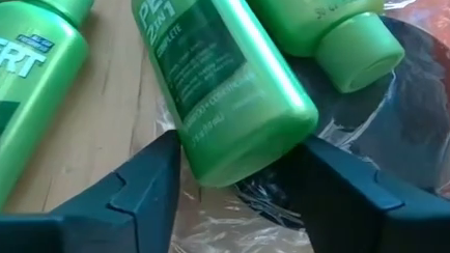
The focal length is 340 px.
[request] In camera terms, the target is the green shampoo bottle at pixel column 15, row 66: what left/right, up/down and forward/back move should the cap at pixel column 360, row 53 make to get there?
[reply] 4.3 inches left, 0.2 inches down, 0.2 inches forward
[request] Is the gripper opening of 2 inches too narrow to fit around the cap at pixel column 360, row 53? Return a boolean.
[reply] False
